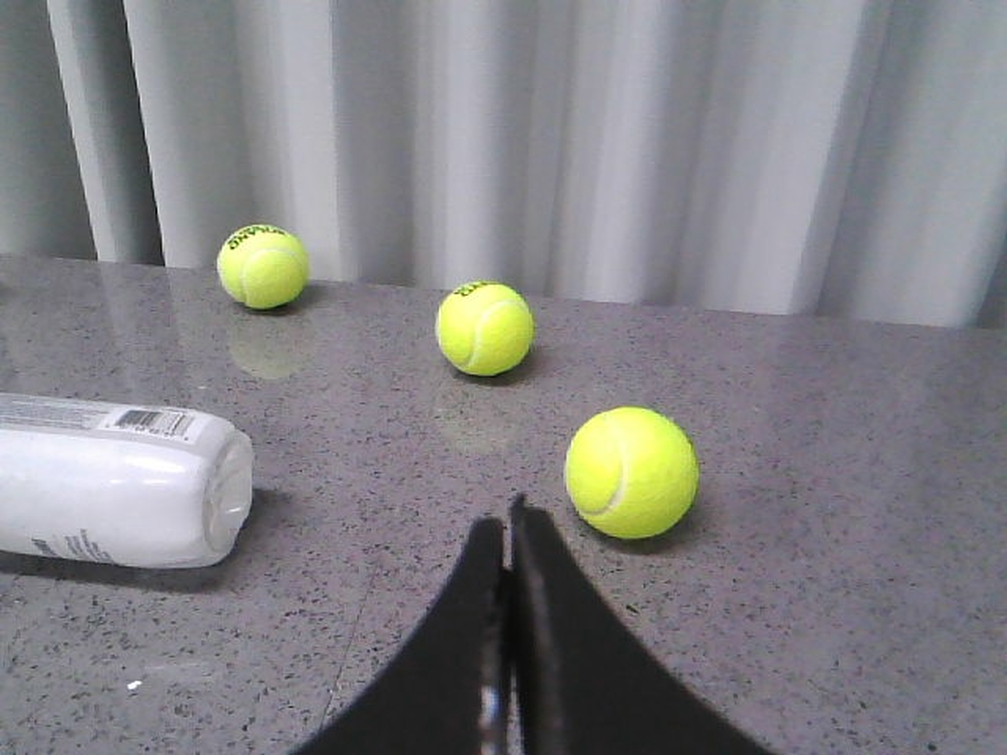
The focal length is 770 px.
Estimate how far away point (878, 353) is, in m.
0.615
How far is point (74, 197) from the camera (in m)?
0.718
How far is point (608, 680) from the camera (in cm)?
7.2
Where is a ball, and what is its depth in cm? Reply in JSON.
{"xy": [630, 474], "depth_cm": 36.7}
